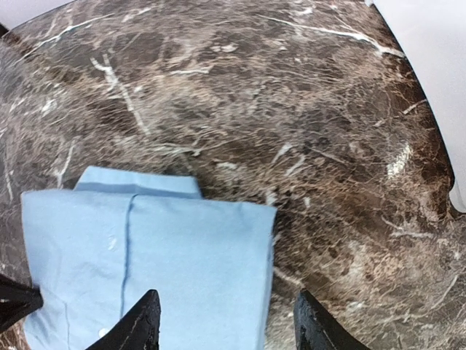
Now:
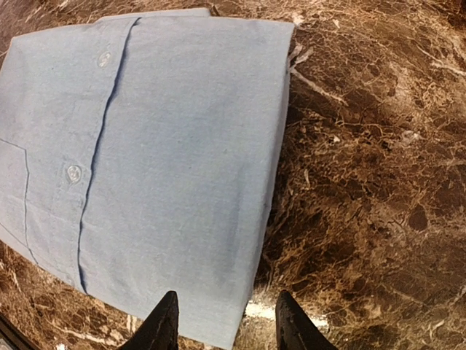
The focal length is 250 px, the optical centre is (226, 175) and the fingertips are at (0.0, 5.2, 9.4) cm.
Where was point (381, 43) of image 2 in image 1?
[347, 221]
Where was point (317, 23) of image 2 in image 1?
[289, 203]
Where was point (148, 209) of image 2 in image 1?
out of view
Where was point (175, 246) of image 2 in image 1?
out of view
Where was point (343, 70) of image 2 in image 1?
[304, 255]
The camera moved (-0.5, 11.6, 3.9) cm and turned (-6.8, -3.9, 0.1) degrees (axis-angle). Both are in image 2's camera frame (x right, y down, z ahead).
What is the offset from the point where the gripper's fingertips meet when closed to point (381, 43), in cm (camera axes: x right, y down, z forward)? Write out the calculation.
Same point in image 1: (347, 221)
Lens distortion: too large to triangulate
Depth ~ 14.6 cm
Right of the camera ~ 11.8 cm
Down from the camera ~ -10.0 cm
From the fingertips = (right, down, depth) - fingertips = (11.8, -10.0, 14.6) - (0.0, 5.2, 9.4) = (11.8, -15.2, 5.2) cm
If I closed now, would that point be between the fingertips? no
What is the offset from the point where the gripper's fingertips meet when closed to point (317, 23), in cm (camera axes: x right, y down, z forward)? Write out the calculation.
Same point in image 1: (289, 203)
Lens distortion: too large to triangulate
Depth ~ 15.9 cm
Right of the camera ~ 7.0 cm
Down from the camera ~ -11.7 cm
From the fingertips = (right, down, depth) - fingertips = (7.0, -11.7, 15.9) - (0.0, 5.2, 9.4) = (7.0, -16.9, 6.5) cm
If I closed now, would that point be between the fingertips? no
